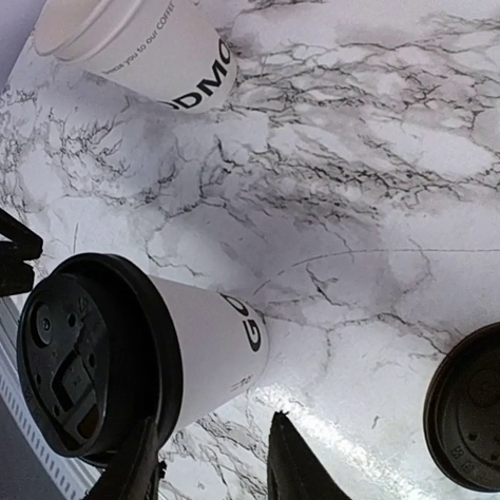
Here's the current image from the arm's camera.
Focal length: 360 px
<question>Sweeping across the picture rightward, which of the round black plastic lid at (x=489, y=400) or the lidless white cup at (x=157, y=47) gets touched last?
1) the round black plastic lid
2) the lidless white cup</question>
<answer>1</answer>
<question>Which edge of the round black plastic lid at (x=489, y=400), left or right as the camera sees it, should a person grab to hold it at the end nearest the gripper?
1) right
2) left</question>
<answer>2</answer>
